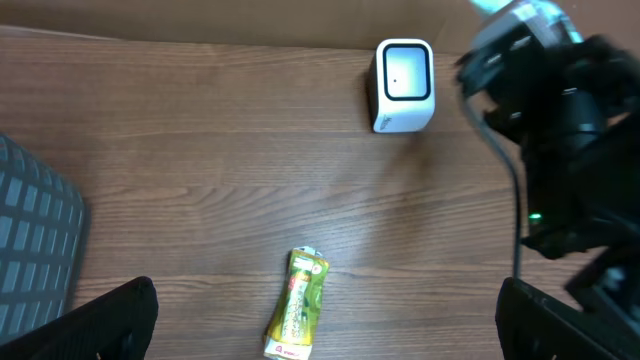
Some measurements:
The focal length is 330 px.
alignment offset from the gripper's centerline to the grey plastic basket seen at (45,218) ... 28.6cm to the left, 10.9cm down
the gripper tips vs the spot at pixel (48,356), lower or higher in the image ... higher
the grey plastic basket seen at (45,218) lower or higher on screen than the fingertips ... higher
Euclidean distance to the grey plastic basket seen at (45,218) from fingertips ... 37.1cm
